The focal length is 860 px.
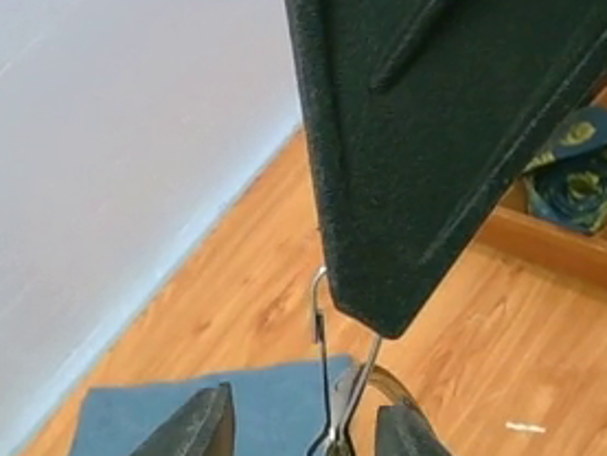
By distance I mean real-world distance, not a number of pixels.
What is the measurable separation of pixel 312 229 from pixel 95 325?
22.9 cm

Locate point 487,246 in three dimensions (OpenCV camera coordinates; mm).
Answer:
(140, 15, 652)

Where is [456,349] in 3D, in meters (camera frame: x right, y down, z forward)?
(0.108, 0.086, 0.597)

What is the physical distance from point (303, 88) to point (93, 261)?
2.332 feet

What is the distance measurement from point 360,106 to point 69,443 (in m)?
0.669

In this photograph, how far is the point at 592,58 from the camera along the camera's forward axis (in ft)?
0.394

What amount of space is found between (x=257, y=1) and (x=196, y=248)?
25.8 cm

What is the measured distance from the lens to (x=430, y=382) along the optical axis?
586mm

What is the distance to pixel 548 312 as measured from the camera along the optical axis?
58.1 cm

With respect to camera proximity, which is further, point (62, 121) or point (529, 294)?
point (62, 121)

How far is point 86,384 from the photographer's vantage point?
2.536ft

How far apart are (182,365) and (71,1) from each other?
327 millimetres

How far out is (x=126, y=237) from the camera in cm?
82.4

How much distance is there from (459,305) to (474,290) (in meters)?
0.016

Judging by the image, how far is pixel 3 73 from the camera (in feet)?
2.375

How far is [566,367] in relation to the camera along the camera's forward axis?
543mm

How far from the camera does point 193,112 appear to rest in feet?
2.804

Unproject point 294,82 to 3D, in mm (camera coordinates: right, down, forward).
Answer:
(-9, -154, 934)

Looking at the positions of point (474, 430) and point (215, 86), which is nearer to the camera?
point (474, 430)

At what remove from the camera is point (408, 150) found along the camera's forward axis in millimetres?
123

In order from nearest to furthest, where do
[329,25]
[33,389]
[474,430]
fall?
[329,25] → [474,430] → [33,389]

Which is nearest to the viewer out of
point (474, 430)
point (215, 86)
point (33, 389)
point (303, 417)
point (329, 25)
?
point (329, 25)

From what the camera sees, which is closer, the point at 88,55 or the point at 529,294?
the point at 529,294
